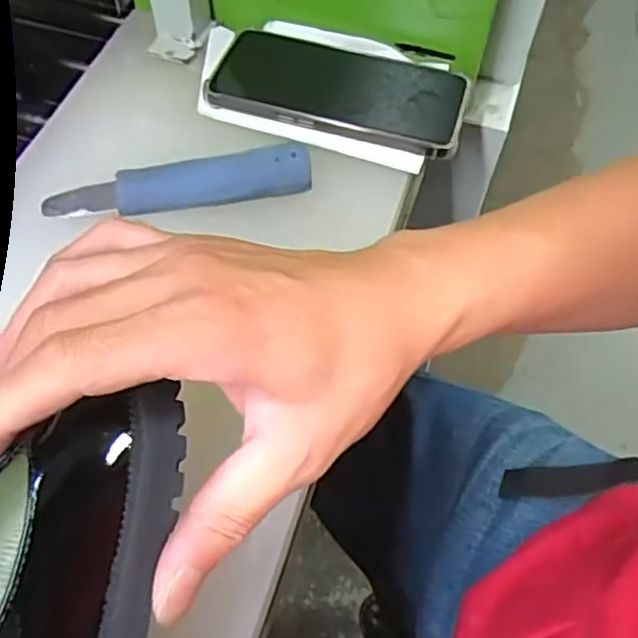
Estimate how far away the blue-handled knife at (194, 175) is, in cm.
40.4
